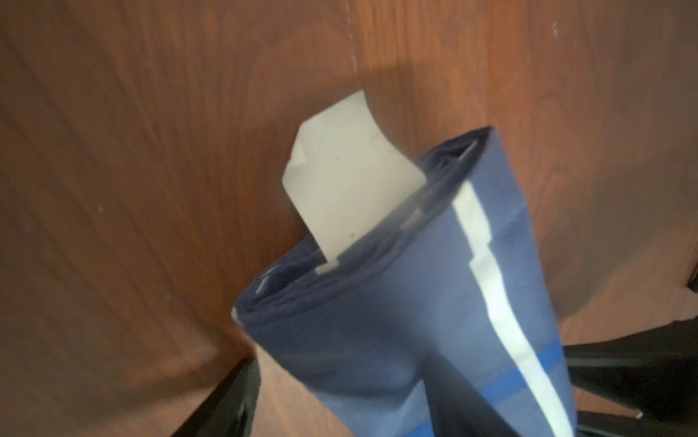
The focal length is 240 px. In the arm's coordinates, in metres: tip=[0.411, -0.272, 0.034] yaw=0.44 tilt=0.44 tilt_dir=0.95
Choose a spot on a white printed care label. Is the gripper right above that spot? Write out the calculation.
White printed care label: at (350, 178)
Spot straight below the gripper: (332, 331)
Gap right in the picture ≈ 0.007 m
Gap up in the picture ≈ 0.063 m
Picture right, in the arm's axes = (cos(yaw), sin(yaw)) = (cos(0.44), sin(0.44)) = (0.905, 0.426)
Picture up, in the arm's axes = (-sin(yaw), cos(yaw)) = (-0.426, 0.905)
Move = gap right × picture right + gap up × picture up = 0.007 × (0.905, 0.426) + 0.063 × (-0.426, 0.905) = (-0.021, 0.060) m
Goal = tip + move = (0.411, -0.272) + (-0.021, 0.060) = (0.390, -0.212) m
Length of the move = √((-0.021)² + 0.060²) = 0.064 m
Lined up (within 0.02 m)? 0.064 ≥ 0.02, so no
